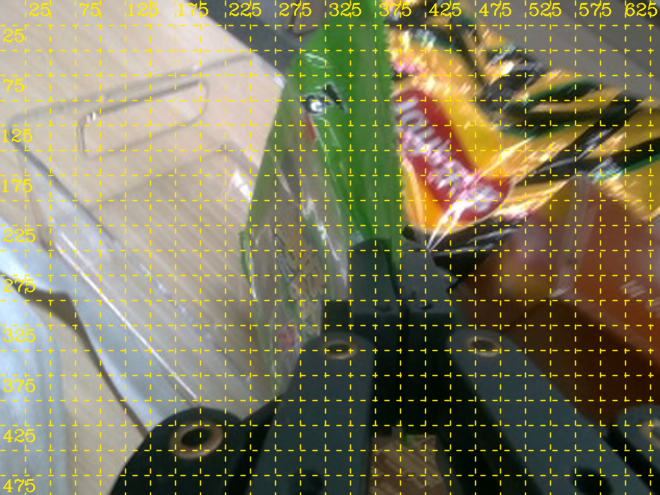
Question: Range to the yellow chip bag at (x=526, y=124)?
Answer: 17.2cm

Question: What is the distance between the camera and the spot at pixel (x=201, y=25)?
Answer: 42.5cm

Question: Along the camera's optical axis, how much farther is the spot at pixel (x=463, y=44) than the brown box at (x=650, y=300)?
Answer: 8.6cm

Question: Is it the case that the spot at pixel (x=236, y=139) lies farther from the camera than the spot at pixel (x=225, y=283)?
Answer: yes

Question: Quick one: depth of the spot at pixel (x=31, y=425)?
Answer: 15.1cm

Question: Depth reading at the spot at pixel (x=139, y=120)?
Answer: 33.1cm

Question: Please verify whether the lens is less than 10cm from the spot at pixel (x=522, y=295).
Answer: yes

